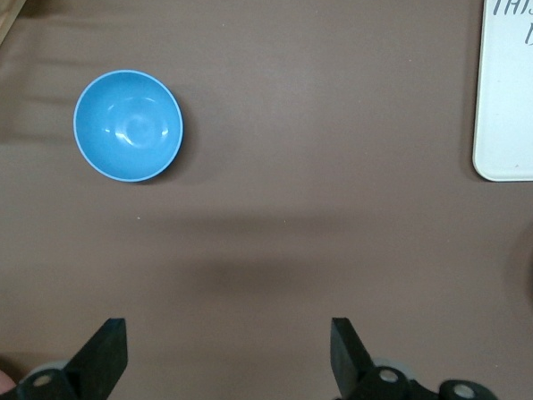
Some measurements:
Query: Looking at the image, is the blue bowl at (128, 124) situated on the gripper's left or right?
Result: left
